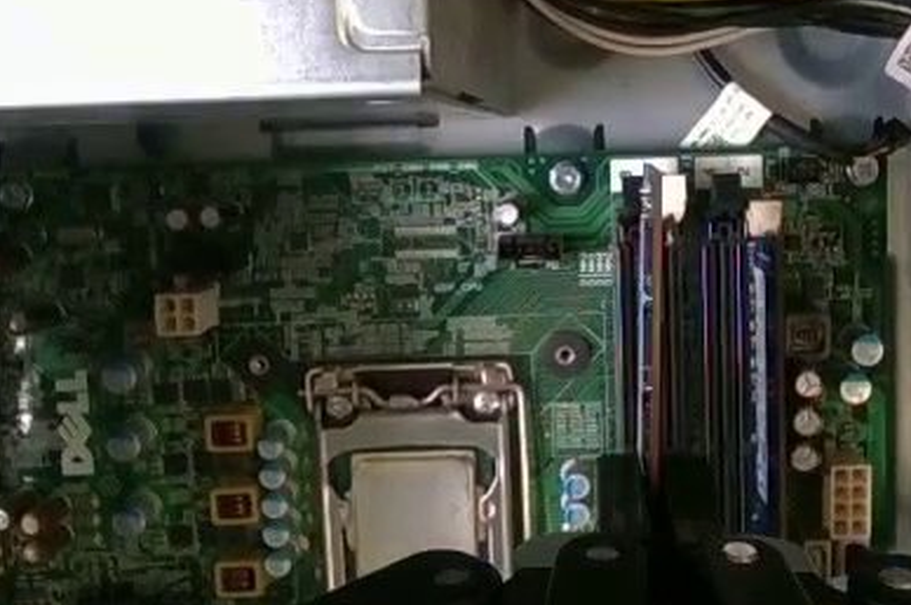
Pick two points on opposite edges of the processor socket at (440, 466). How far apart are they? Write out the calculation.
Real size ≈ 4.9 cm
Edges: (325, 477), (526, 458)
Apparent size = √((526 − 325)² + (477 − 458)²) = 202 px
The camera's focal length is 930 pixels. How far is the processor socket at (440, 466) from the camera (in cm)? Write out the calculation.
Depth = focal length × real size / apparent size = 930 × 4.9 / 202 = 22.6 cm
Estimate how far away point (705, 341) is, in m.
0.216
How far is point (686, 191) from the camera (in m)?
0.220
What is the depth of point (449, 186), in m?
0.225
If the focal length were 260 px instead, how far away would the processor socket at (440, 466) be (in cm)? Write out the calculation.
Depth = focal length × real size / apparent size = 260 × 4.9 / 202 = 6.3 cm
